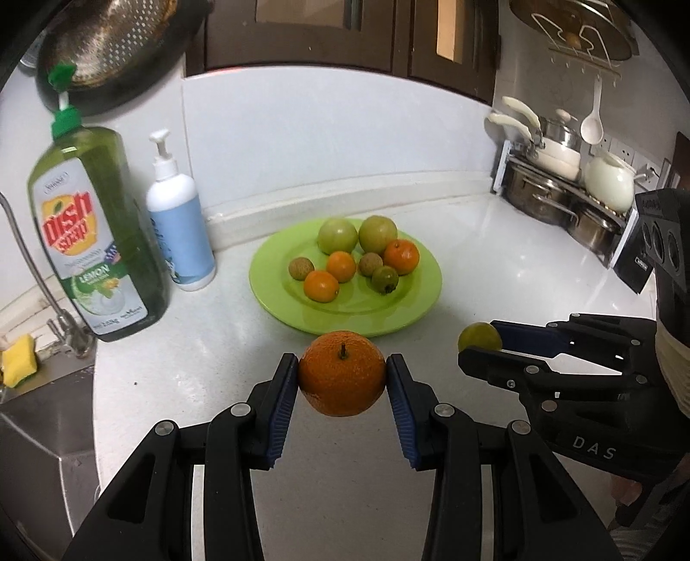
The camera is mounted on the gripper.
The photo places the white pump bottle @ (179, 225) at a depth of 22.7 centimetres.
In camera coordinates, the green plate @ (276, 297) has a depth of 26.1 centimetres.
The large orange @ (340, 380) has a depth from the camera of 10.2 centimetres.
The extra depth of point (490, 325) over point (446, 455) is 8.7 centimetres.
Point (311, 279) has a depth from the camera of 26.1 centimetres.
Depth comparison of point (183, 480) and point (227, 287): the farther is point (227, 287).
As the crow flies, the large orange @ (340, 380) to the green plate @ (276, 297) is 17.4 centimetres.
